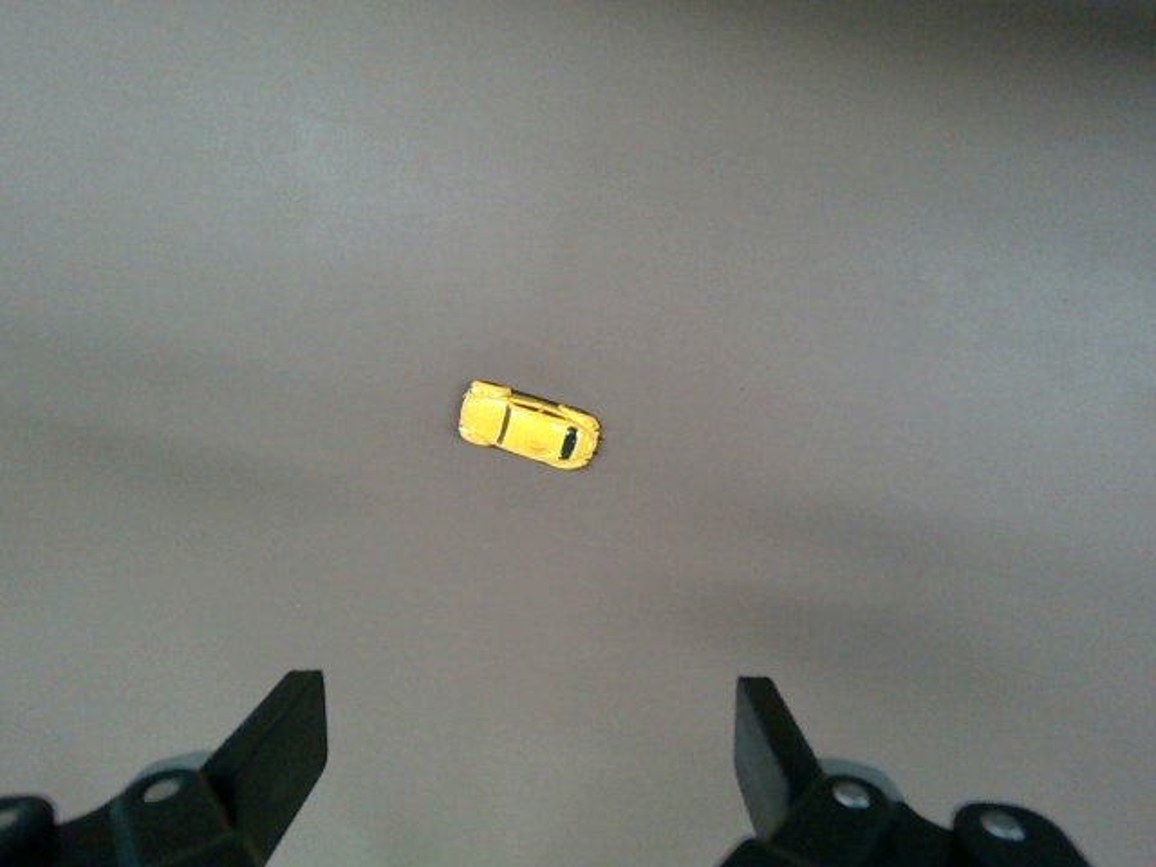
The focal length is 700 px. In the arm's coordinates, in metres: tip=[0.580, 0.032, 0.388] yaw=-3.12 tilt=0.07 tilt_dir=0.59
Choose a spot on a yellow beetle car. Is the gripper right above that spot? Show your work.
Yellow beetle car: at (548, 432)
Spot straight below the gripper: (590, 441)
Offset right in the image ≈ -0.030 m
Offset up in the image ≈ 0.009 m
Image right, in the arm's axes = (cos(yaw), sin(yaw)) = (cos(-3.12), sin(-3.12)) = (-1.000, -0.022)
Image up, in the arm's axes = (-sin(yaw), cos(yaw)) = (0.022, -1.000)
Move = offset right · image right + offset up · image up = -0.030 · (-1.000, -0.022) + 0.009 · (0.022, -1.000) = (0.030, -0.008) m
Goal = tip + move = (0.580, 0.032) + (0.030, -0.008) = (0.610, 0.024) m
Length of the move = √(0.030² + (-0.008)²) = 0.031 m
Lined up (within 0.02 m)? 0.031 ≥ 0.02, so no
